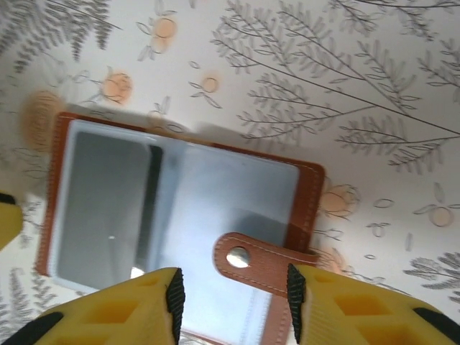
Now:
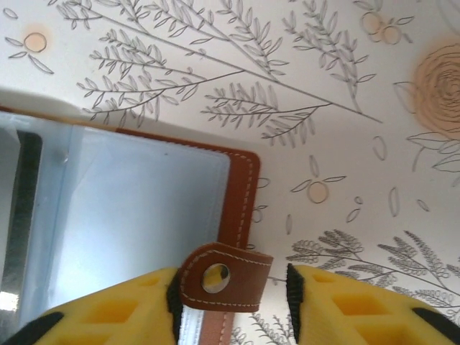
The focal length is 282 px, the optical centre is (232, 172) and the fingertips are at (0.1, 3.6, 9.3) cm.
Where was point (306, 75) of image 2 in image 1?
[438, 109]
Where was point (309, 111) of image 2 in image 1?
[437, 142]
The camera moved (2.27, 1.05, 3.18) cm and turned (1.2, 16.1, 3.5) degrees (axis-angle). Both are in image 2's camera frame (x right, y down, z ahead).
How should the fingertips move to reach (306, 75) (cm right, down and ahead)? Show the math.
In image 1: (438, 109)
Lens distortion: small
Without the rotation = (438, 109) rotated by (-1.2, -16.1, -3.5) degrees = (331, 115)
Shift in y = 115 - 75 = 40 px
Pixels from centre = 115 - 172 = -57 px
Depth = (focal length * move down - pixels from centre * move ahead) / shift = (282 * 1.05 - (-57) * 3.18) / 40 = (296.1 - (-181.26)) / 40 = 477.36 / 40 = 11.9 cm
Right of the camera = (x - centre x) * depth / focal length = (306 - 232) * 11.9 / 282 = 3.1 cm
Down from the camera = (y - centre y) * depth / focal length = (75 - 172) * 11.9 / 282 = -4.1 cm
From the fingertips = (right, down, depth) - fingertips = (3.1, -4.1, 11.9) - (0.1, 3.6, 9.3) = (3.0, -7.7, 2.6) cm
Between the fingers? no
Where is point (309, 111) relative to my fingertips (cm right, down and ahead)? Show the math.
In image 1: (437, 142)
Lens distortion: small
Without the rotation = (437, 142) rotated by (-1.2, -16.1, -3.5) degrees = (332, 143)
Shift in y = 143 - 111 = 32 px
Pixels from centre = 143 - 172 = -29 px
Depth = (focal length * move down - pixels from centre * move ahead) / shift = (282 * 1.05 - (-29) * 3.18) / 32 = (296.1 - (-92.22)) / 32 = 388.32 / 32 = 12.1 cm
Right of the camera = (x - centre x) * depth / focal length = (309 - 232) * 12.1 / 282 = 3.3 cm
Down from the camera = (y - centre y) * depth / focal length = (111 - 172) * 12.1 / 282 = -2.6 cm
From the fingertips = (right, down, depth) - fingertips = (3.3, -2.6, 12.1) - (0.1, 3.6, 9.3) = (3.2, -6.2, 2.8) cm
Between the fingers? no
